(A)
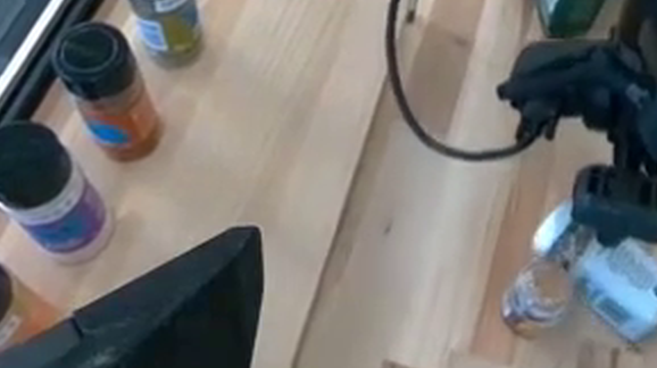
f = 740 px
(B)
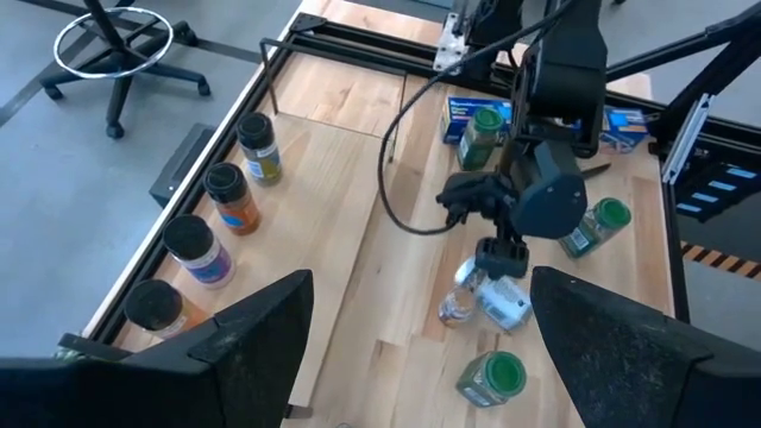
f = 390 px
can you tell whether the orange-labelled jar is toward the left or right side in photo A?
left
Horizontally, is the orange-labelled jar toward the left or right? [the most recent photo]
left
